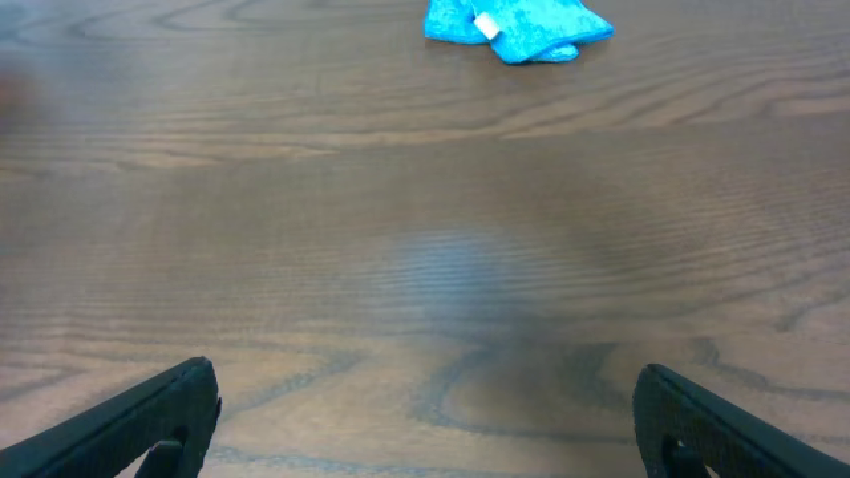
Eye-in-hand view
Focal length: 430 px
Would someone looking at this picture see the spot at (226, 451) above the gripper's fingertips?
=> no
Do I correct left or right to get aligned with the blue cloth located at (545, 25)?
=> right
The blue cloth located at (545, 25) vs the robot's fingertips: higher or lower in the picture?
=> higher
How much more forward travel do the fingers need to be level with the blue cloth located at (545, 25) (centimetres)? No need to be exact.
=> 36 centimetres
